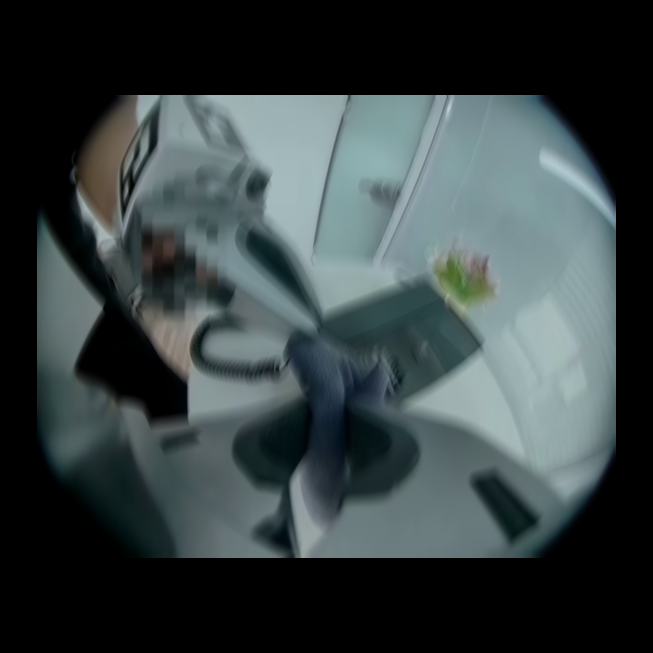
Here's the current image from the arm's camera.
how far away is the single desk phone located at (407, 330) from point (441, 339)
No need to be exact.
0.04 meters.
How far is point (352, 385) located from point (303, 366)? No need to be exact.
0.04 meters.
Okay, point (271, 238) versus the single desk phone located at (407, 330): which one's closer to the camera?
Point (271, 238).
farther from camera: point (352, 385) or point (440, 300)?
Point (440, 300).
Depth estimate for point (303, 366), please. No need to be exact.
0.10 meters.
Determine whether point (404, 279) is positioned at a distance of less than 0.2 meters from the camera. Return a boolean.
False
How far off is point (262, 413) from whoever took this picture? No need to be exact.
0.07 meters.
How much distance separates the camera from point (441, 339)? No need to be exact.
0.12 meters.
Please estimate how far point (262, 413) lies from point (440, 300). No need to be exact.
0.21 meters.
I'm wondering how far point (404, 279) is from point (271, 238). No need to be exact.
0.43 meters.
